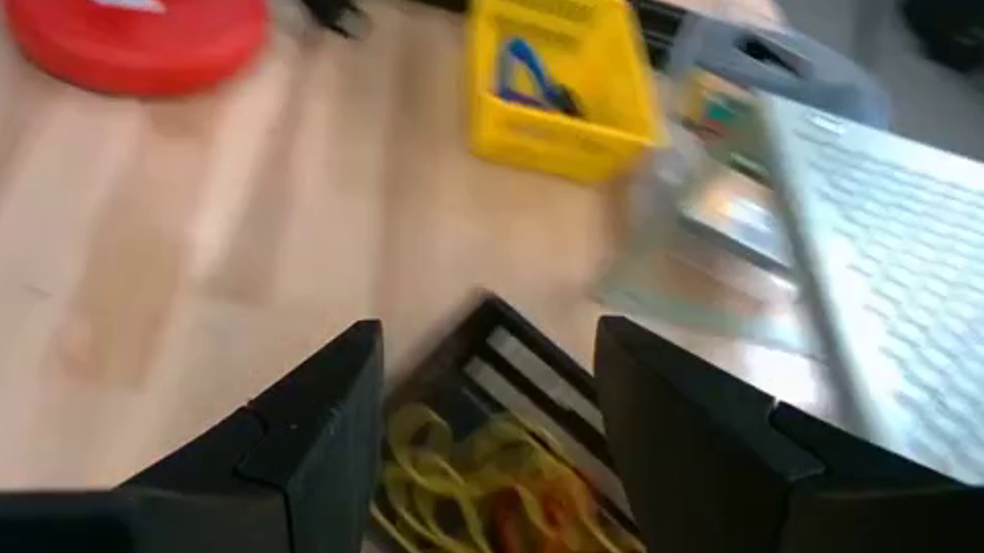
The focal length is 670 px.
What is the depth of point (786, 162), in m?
0.25
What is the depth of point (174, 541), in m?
0.04
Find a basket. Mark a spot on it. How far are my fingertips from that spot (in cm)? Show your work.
Where the fingertips would meet: at (507, 354), depth ≈ 10.9 cm
Basket: at (533, 5), depth ≈ 47.4 cm
Forward = object depth - fingertip depth = 47.4 - 10.9 = 36.5 cm
Right of the fingertips ≈ 5.5 cm
Down from the fingertips ≈ -18.7 cm
Distance = sqrt(forward^2 + right^2 + down^2) = sqrt(36.5^2 + 5.5^2 + (-18.7)^2) = 41.4 cm
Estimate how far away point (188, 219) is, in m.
0.33
